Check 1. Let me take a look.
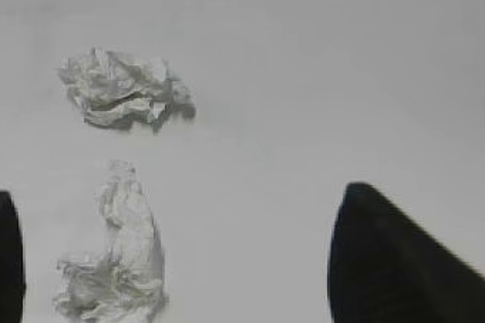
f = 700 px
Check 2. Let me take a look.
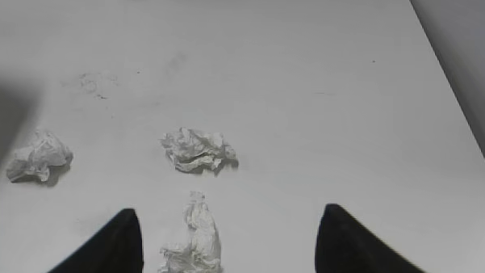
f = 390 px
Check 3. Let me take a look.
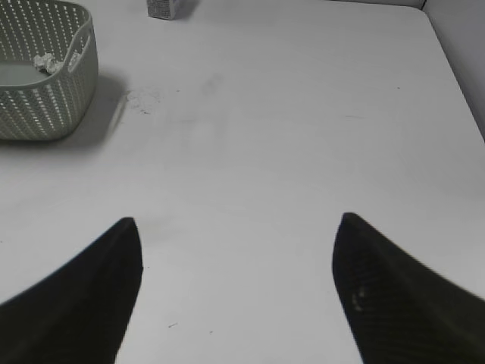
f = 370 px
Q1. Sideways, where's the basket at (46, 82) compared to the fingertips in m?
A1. 0.165 m left

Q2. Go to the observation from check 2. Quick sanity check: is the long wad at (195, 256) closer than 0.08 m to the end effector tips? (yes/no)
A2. no

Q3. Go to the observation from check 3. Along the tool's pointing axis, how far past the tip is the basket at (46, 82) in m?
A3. 0.234 m

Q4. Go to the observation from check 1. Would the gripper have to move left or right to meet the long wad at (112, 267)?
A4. left

